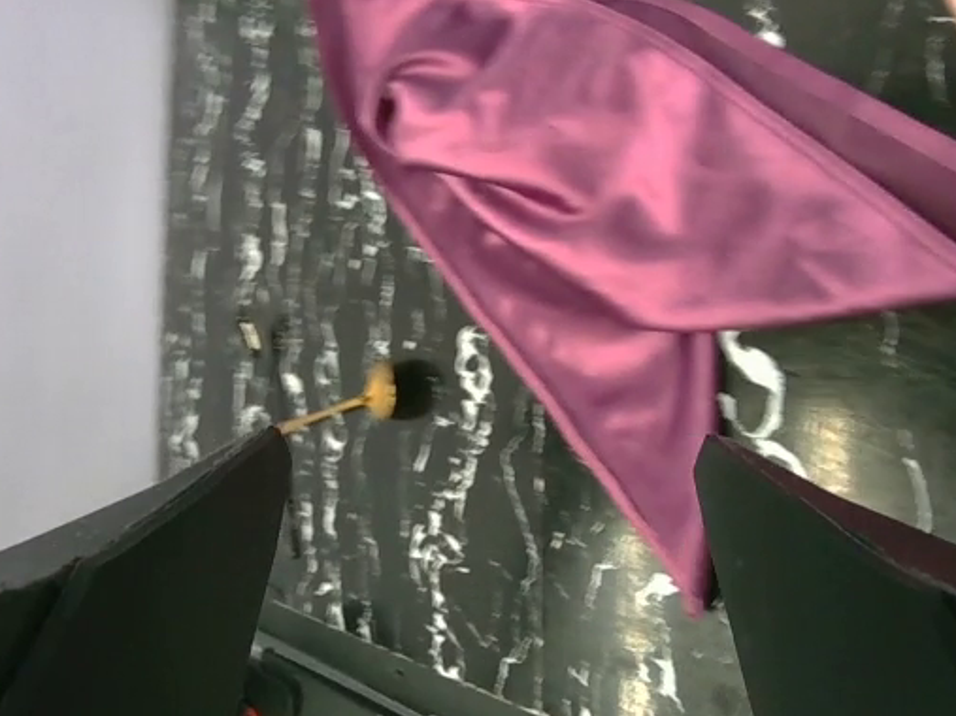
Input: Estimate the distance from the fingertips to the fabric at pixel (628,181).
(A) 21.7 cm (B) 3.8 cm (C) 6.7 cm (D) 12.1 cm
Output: (A)
